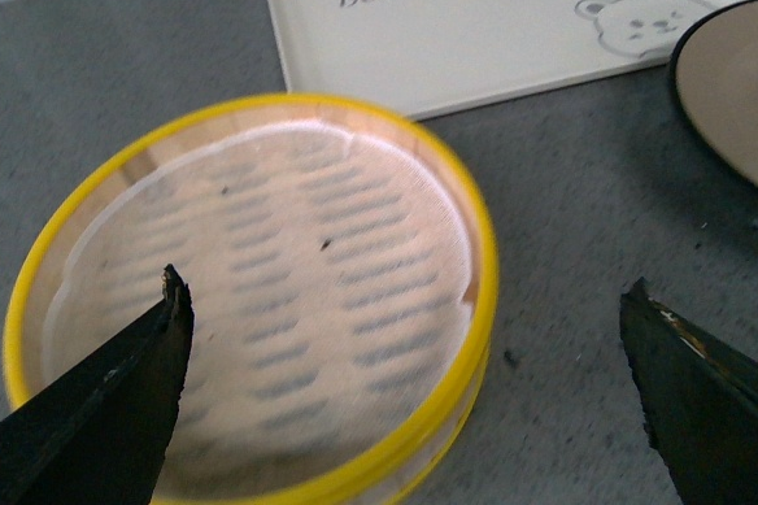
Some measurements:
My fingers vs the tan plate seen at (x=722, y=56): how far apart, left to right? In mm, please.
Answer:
229 millimeters right, approximately.
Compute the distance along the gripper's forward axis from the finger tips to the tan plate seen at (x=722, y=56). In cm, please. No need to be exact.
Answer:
Roughly 26 centimeters.
